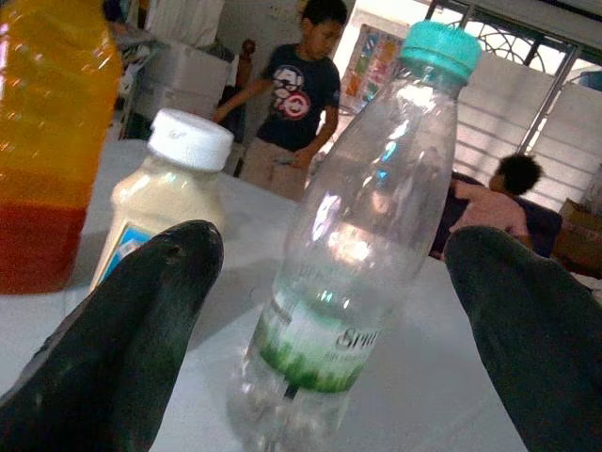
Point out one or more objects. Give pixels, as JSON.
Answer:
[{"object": "water bottle", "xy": [357, 235]}]

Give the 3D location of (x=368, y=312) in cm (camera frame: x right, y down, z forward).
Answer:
(2.7, 3.7, 15.4)

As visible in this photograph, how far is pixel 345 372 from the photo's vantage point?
16.4 centimetres

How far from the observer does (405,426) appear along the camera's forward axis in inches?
9.72

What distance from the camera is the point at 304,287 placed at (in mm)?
157

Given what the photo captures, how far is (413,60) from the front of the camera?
0.144 metres

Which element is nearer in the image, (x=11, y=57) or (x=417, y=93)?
(x=417, y=93)

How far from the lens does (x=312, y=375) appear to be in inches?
6.32

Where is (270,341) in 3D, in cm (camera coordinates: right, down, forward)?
(-1.4, 5.3, 16.7)

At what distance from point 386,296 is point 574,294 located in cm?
9.1

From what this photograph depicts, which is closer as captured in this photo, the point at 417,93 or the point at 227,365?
the point at 417,93

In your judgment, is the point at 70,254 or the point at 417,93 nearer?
the point at 417,93

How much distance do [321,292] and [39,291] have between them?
0.186 m

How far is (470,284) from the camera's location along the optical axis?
0.088 m

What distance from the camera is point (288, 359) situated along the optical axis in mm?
162

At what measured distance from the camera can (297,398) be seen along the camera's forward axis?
6.50 inches

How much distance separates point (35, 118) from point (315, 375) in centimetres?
18.7

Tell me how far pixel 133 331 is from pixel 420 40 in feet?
0.452
